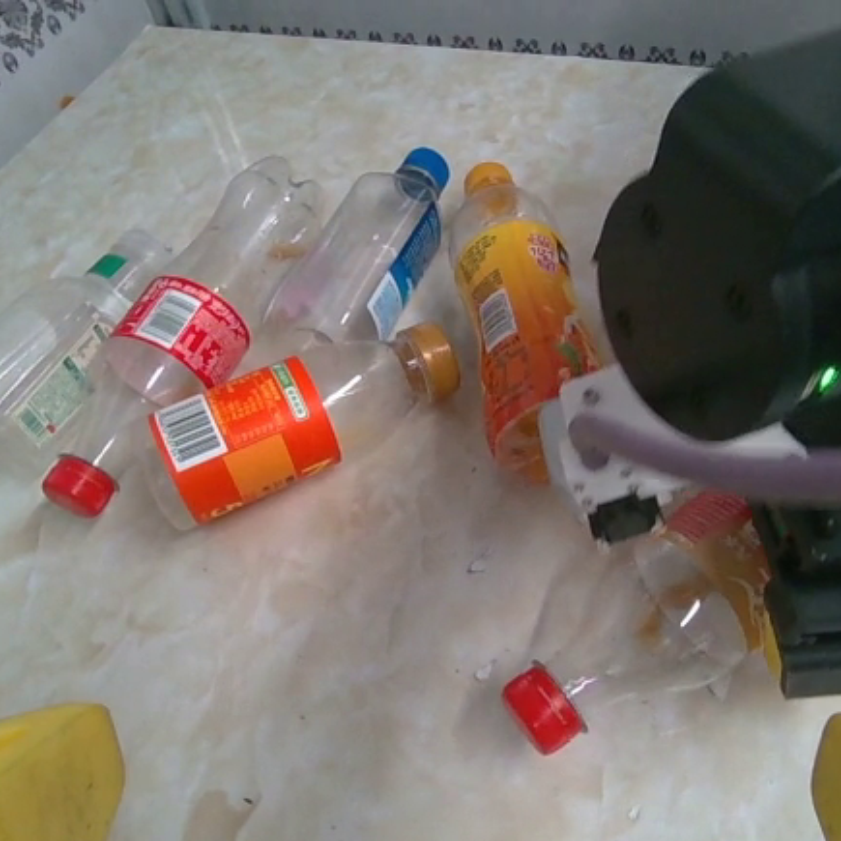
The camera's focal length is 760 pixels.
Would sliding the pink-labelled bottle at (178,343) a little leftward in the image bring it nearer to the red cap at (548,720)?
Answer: No.
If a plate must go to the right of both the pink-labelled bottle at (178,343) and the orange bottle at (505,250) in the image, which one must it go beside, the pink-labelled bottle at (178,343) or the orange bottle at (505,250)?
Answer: The orange bottle.
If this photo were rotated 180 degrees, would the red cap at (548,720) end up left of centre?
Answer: Yes.
